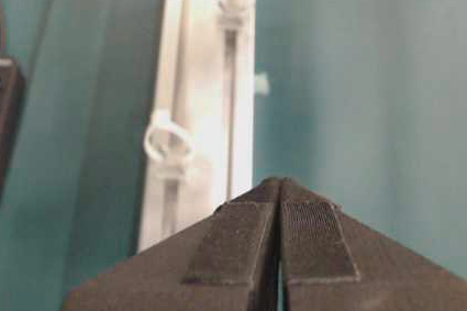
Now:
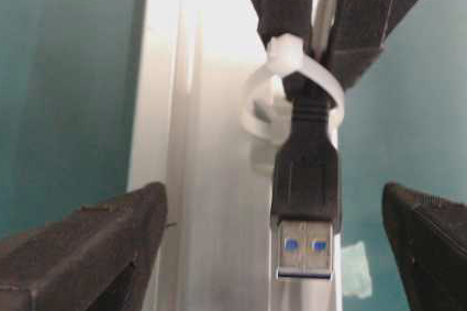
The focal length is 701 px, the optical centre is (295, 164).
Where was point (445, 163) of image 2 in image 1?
[302, 46]
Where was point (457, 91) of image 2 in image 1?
[310, 20]
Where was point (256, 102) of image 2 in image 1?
[218, 2]
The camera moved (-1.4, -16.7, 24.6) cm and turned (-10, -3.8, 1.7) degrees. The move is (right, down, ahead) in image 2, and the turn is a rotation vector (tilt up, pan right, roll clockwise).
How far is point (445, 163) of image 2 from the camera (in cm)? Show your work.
Match in image 1: (302, 46)
Lens distortion: small
With the camera's turn undone = (302, 46) rotated by (10, 3.8, -1.7) degrees = (345, -86)
Parallax in y = -86 - 163 = -249 px
Pixels from centre = -86 - 164 = -250 px
Depth = (focal length * move down - pixels from centre * move ahead) / parallax = (701 * (-16.7) - (-250) * 24.6) / (-249) = (-11706.7 - (-6150)) / (-249) = -5556.7 / (-249) = 22.3 cm
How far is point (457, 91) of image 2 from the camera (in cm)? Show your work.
Match in image 1: (310, 20)
Lens distortion: small
With the camera's turn undone = (310, 20) rotated by (10, 3.8, -1.7) degrees = (352, -116)
Parallax in y = -116 - 91 = -207 px
Pixels from centre = -116 - 164 = -280 px
Depth = (focal length * move down - pixels from centre * move ahead) / parallax = (701 * (-16.7) - (-280) * 24.6) / (-207) = (-11706.7 - (-6888)) / (-207) = -4818.7 / (-207) = 23.3 cm
